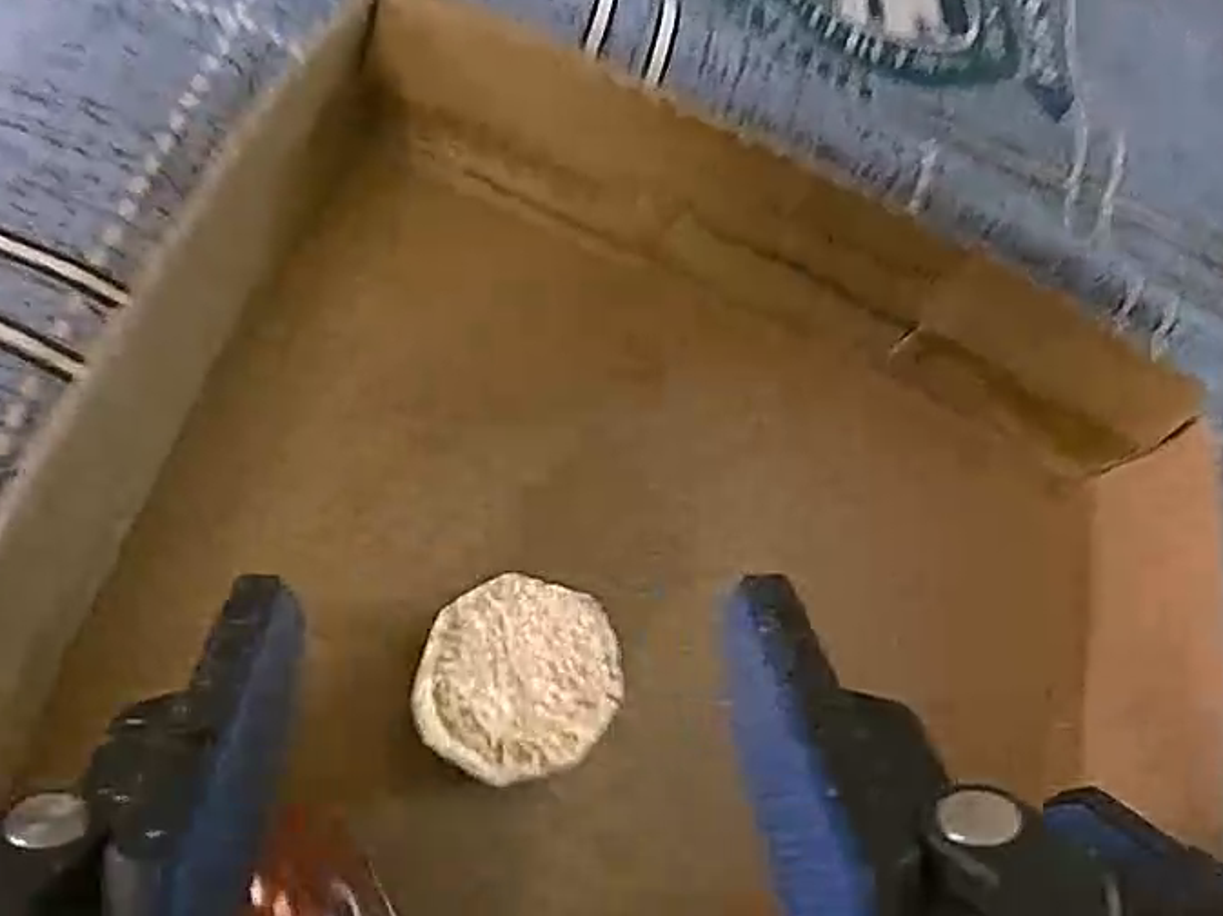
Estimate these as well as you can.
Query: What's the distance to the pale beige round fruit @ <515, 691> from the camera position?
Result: About 0.15 meters.
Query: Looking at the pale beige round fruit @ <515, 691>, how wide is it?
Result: About 0.03 meters.
